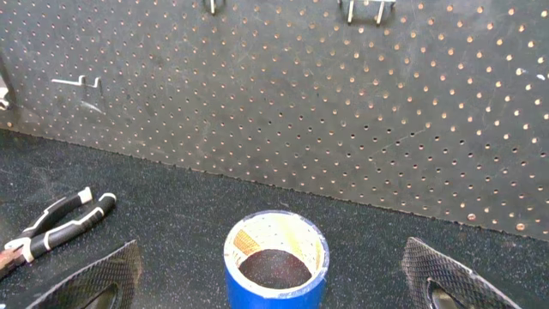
With the gripper as reference, the pliers sits to the left.
